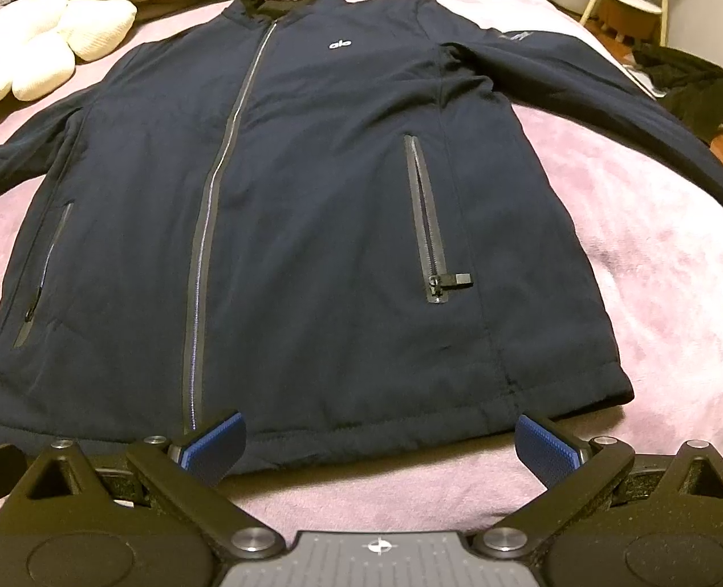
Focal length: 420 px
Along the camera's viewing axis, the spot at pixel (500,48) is 0.43 m out.
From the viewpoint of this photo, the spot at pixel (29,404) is 0.25 m away.
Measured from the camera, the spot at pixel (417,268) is 0.31 m away.
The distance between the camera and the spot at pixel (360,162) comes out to 0.35 m.
